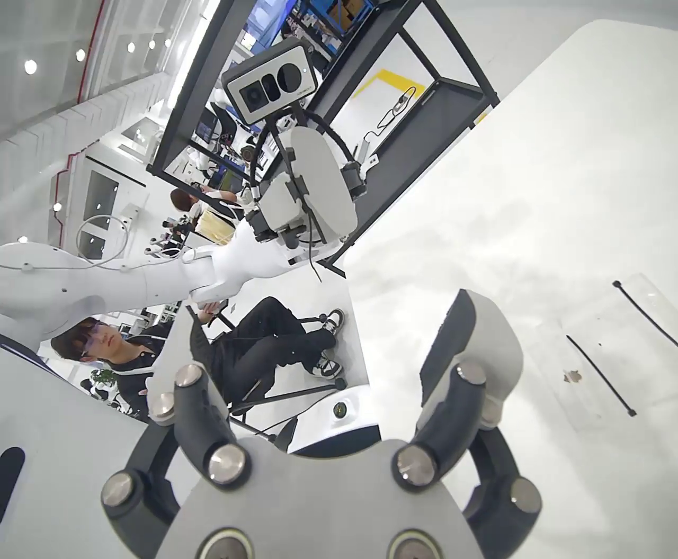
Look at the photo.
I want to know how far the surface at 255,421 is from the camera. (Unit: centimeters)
~165.8cm.
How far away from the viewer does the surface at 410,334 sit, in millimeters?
~390mm.
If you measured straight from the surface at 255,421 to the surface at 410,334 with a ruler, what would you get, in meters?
~1.676m.
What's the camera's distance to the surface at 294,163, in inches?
~5.1in.
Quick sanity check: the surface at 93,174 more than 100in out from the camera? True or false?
True.
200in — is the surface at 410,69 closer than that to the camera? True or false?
True.
